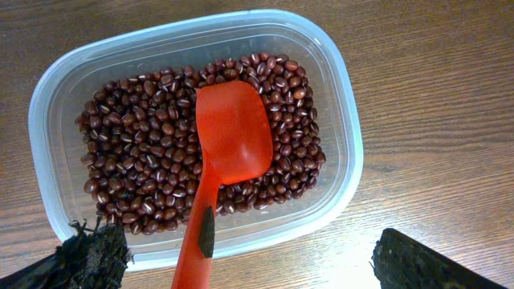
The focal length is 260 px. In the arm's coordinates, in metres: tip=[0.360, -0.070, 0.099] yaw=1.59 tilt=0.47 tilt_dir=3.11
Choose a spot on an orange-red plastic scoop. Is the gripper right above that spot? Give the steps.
Orange-red plastic scoop: pixel (234, 132)
Going straight down, the gripper lands at: (252, 208)
Gap right in the picture ≈ -0.010 m
Gap up in the picture ≈ 0.042 m
Picture right, in the arm's axes = (cos(yaw), sin(yaw)) = (cos(1.59), sin(1.59)) = (-0.019, 1.000)
Picture up, in the arm's axes = (-sin(yaw), cos(yaw)) = (-1.000, -0.019)
Move = gap right × picture right + gap up × picture up = -0.010 × (-0.019, 1.000) + 0.042 × (-1.000, -0.019) = (-0.042, -0.011) m
New position = tip + move = (0.360, -0.070) + (-0.042, -0.011) = (0.318, -0.081) m
Distance to move = √((-0.042)² + (-0.011)²) = 0.043 m
Lined up (within 0.02 m)? 0.043 ≥ 0.02, so no
